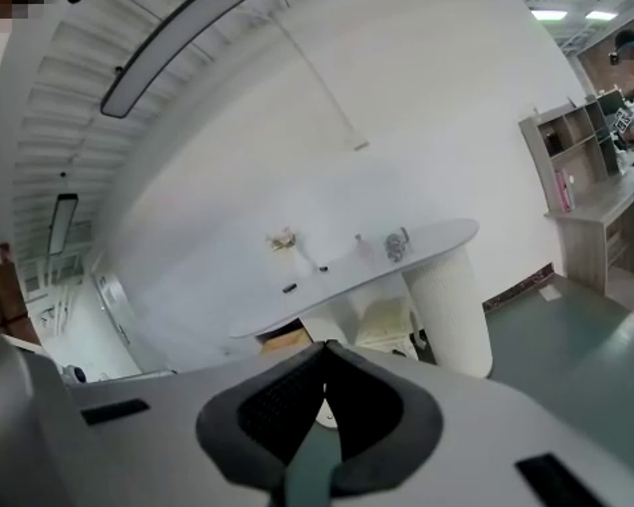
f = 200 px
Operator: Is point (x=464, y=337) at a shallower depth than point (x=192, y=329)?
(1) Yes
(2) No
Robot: 1
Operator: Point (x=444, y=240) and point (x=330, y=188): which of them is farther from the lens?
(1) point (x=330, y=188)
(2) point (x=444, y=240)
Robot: 1
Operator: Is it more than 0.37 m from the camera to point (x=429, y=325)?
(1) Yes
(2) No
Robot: 1
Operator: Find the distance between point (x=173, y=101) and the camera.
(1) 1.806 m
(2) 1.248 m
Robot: 2
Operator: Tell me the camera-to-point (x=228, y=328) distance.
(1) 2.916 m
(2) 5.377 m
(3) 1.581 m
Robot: 3
